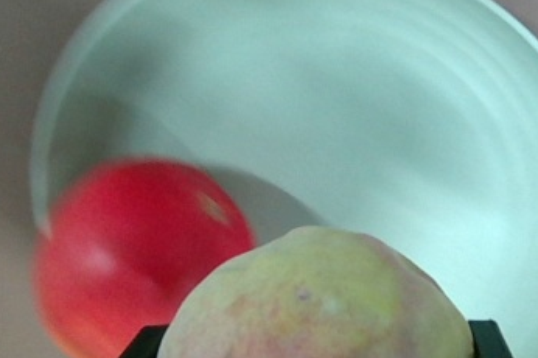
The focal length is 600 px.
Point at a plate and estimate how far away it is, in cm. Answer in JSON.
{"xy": [353, 91], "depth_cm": 23.2}
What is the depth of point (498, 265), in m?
0.245
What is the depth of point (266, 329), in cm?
11.6
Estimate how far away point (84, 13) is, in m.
0.241
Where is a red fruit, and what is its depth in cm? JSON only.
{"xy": [143, 229], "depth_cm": 20.1}
